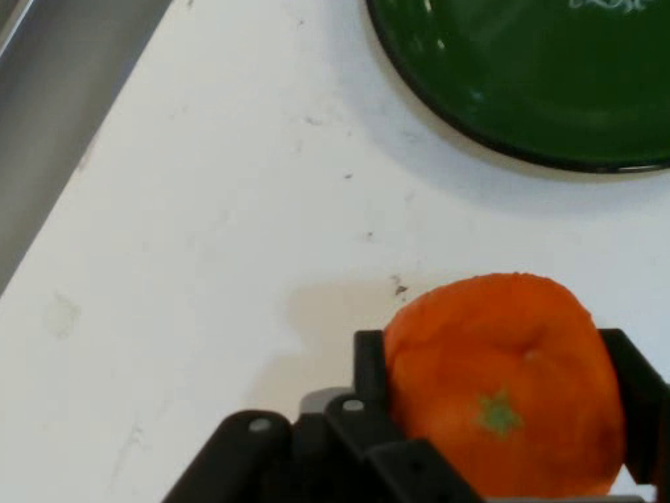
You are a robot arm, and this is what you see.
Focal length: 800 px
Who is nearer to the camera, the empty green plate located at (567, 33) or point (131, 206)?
the empty green plate located at (567, 33)
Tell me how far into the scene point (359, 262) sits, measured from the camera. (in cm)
roughly 38.1 cm
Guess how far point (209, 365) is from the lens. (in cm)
roughly 39.5 cm
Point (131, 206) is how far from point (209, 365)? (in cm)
roughly 9.3 cm
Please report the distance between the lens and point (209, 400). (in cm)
roughly 39.3 cm
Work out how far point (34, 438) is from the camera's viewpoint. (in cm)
roughly 41.6 cm
